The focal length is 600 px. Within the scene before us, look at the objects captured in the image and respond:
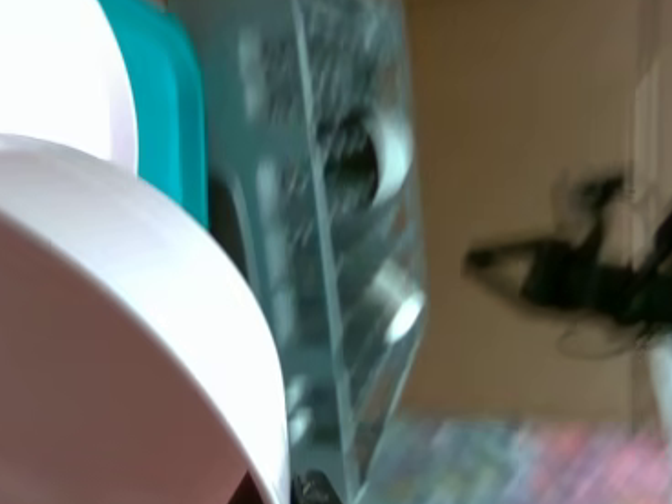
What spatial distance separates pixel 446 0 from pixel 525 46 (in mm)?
162

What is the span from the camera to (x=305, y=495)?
3.10 inches

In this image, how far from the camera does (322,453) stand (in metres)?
0.523

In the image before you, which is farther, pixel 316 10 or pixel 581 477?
pixel 581 477

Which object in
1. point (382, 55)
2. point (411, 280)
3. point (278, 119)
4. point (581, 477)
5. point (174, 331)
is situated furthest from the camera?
point (581, 477)

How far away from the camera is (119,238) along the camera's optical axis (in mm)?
77

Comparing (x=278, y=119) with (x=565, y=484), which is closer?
(x=278, y=119)

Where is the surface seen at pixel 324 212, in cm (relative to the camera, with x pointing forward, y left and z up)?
(47.7, 1.1, 3.1)

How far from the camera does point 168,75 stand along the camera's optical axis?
442 millimetres

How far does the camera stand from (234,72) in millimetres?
460

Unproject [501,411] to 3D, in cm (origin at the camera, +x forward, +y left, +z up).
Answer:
(107.7, -29.4, -28.8)

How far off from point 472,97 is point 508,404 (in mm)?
550

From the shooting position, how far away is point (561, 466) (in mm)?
1062

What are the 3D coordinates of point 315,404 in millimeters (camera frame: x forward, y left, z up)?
(514, 19, -134)

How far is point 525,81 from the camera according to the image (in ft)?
3.516

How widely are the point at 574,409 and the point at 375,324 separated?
0.529 meters

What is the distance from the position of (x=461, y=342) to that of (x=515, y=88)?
456 millimetres

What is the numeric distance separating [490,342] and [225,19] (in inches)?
31.41

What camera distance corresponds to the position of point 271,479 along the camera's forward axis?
0.236ft

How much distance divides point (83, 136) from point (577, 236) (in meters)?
0.386

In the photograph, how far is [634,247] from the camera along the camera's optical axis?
1.649 feet

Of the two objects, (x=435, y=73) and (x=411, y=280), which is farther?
(x=435, y=73)

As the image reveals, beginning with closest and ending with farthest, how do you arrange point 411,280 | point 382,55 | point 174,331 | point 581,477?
point 174,331
point 382,55
point 411,280
point 581,477
